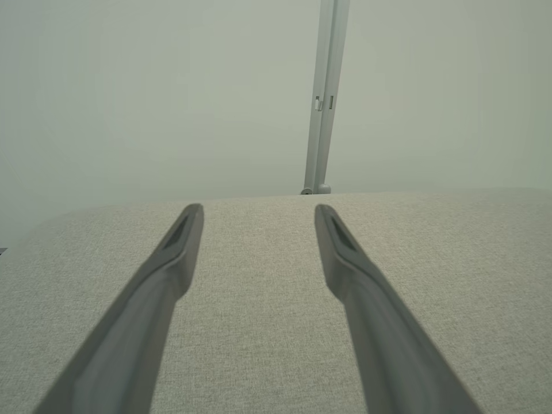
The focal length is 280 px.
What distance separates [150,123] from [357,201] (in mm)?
542

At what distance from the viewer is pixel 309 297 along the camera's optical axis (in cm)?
30.9

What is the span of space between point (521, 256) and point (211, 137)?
65.9cm

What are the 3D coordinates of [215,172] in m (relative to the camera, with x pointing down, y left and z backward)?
(-0.098, 0.172, -0.790)

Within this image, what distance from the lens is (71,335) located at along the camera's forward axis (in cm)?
25.3

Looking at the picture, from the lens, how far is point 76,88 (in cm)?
62.2

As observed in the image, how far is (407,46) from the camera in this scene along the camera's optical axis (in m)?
0.729

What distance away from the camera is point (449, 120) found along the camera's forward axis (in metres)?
0.849

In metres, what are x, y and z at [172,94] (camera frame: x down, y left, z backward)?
(-0.282, 0.257, -0.671)

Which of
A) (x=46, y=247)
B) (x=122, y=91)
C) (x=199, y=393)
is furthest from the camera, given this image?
(x=122, y=91)

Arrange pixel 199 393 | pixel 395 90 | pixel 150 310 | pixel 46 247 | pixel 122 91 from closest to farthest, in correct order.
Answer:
pixel 150 310 → pixel 199 393 → pixel 46 247 → pixel 122 91 → pixel 395 90

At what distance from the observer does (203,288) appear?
310mm

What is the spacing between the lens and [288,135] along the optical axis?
2.555 feet

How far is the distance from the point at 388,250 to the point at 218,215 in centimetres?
25.4

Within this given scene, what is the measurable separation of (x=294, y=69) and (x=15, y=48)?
65.5 cm

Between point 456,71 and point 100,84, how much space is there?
0.929 metres

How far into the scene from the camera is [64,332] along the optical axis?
255mm

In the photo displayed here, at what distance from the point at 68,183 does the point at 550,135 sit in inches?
58.62

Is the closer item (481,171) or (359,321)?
(359,321)

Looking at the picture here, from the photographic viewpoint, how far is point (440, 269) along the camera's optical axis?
35.9 centimetres

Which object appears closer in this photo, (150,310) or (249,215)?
(150,310)

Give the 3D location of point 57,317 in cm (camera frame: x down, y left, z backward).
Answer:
(11.5, 22.6, -27.0)

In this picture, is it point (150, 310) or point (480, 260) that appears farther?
point (480, 260)
